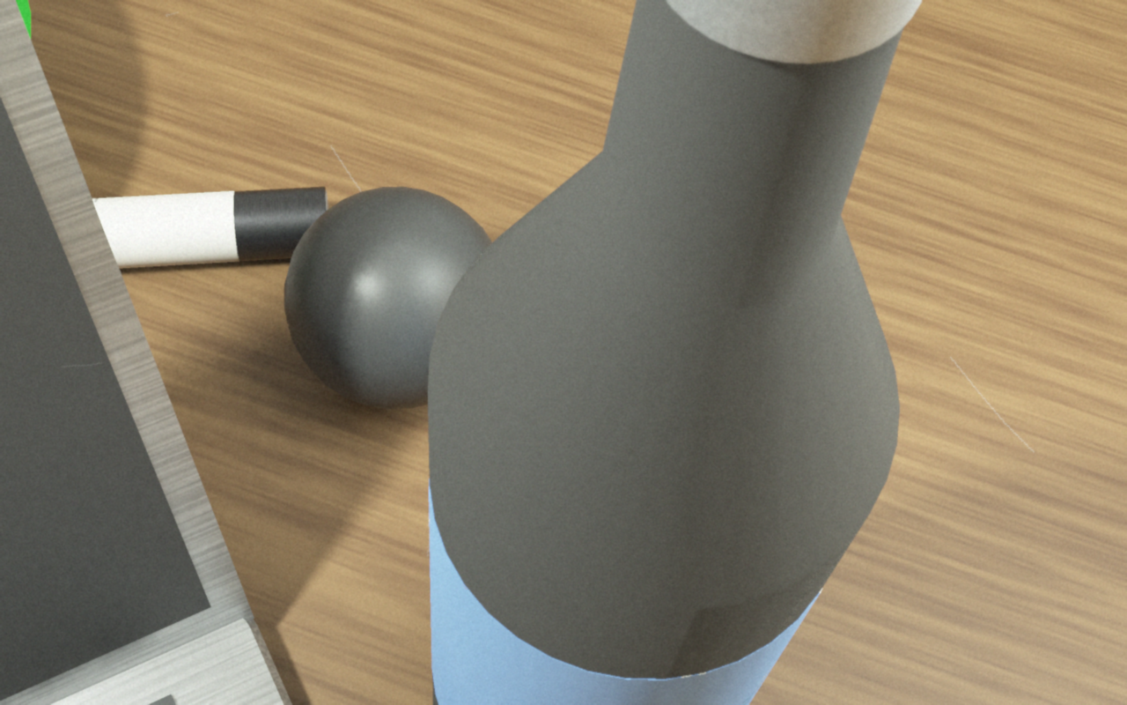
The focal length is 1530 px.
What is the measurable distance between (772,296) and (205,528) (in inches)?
8.76

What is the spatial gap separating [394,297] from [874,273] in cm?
16.4

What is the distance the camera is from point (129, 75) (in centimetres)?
49.7

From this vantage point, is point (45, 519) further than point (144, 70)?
No

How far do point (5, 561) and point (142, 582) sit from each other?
0.035 metres

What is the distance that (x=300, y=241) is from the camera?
1.376 ft

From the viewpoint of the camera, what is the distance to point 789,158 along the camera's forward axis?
16.8 centimetres

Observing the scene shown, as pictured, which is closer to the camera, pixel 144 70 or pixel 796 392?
pixel 796 392

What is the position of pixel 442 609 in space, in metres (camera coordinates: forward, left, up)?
(0.298, 0.024, -0.050)

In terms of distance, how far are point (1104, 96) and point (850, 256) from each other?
350mm

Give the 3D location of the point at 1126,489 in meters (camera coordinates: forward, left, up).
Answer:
(0.451, -0.165, -0.040)

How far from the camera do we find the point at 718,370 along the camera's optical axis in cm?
20.0

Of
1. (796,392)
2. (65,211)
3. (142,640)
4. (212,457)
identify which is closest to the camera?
(796,392)

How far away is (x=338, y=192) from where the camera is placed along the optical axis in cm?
48.1

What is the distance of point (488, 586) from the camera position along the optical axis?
25.2 cm

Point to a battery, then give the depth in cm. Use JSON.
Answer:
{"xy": [209, 226], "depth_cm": 44.9}

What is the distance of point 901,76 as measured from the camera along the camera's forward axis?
519 mm

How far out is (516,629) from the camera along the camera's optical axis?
0.258m
